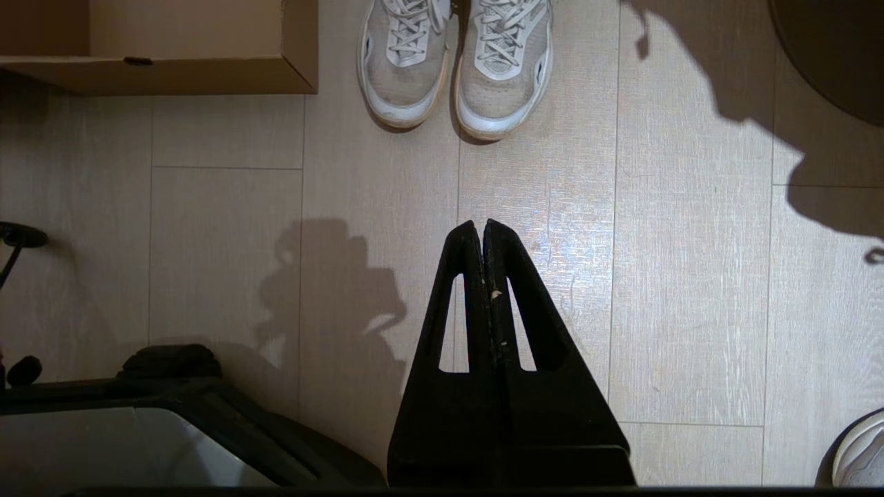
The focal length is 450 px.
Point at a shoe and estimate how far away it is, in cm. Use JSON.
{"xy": [403, 49], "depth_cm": 52.5}
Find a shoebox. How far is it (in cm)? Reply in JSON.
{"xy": [108, 43], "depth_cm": 58.4}
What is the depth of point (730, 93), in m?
0.571
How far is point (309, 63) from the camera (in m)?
0.543
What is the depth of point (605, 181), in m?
0.578
